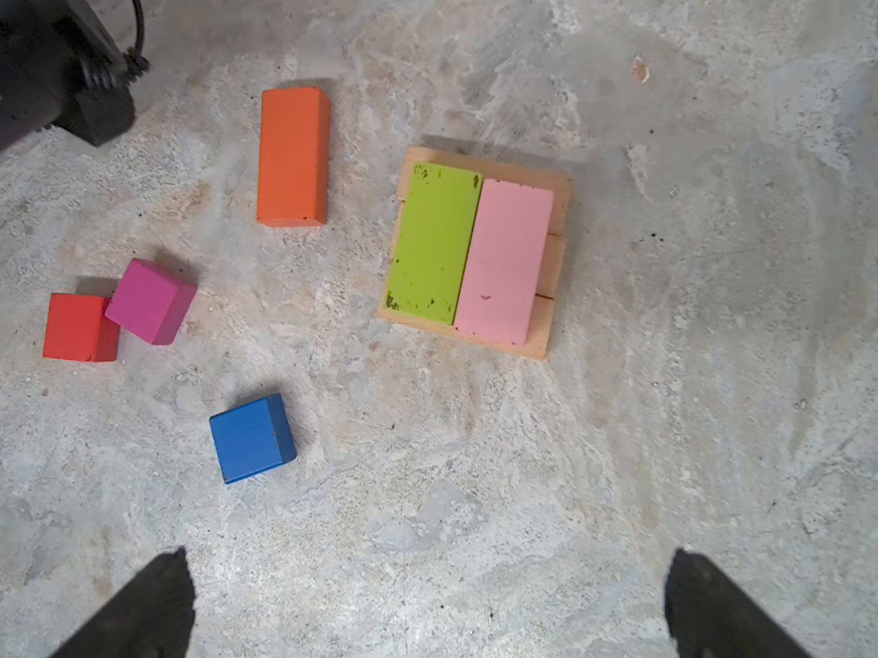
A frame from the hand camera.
Exercise: find the lateral displacement from the fingertips to the blue cube at (x=255, y=444). left: 2.9 in
How far off are the gripper fingertips from the red cube at (x=82, y=335)? about 9.4 in
Depth estimate for the blue cube at (x=255, y=444), please. about 9.7 in
